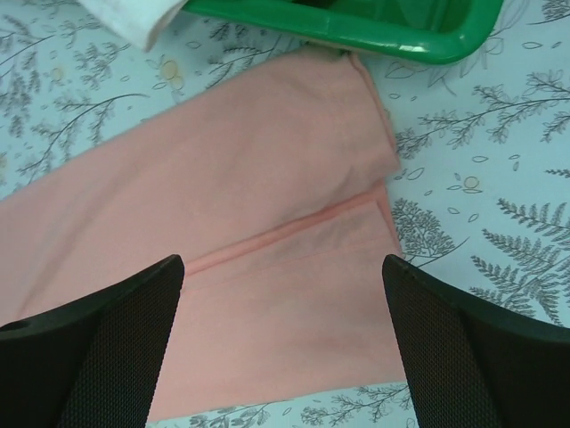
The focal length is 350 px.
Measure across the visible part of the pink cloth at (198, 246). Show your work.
Actual span ≈ 23.7 cm
Edges: (176, 107), (225, 404)
Span in the image = √((225 − 176)² + (404 − 107)²) = 301 px
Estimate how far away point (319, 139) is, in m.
0.220
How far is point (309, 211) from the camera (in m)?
0.233
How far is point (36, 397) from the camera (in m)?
0.063
